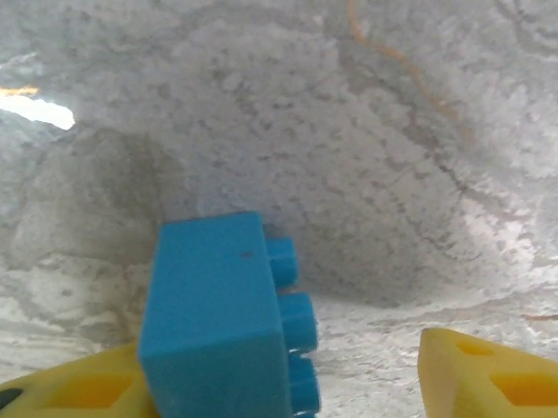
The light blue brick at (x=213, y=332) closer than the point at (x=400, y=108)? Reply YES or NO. YES
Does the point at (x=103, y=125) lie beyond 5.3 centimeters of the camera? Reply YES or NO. YES
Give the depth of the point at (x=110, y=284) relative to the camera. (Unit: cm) Close to 8.7 centimeters.
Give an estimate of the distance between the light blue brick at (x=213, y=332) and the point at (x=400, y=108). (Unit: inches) Roughly 2.0 inches in a straight line.
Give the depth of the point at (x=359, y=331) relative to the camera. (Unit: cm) About 10.5 centimeters.
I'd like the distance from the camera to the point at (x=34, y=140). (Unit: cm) Looks like 7.0 centimeters.
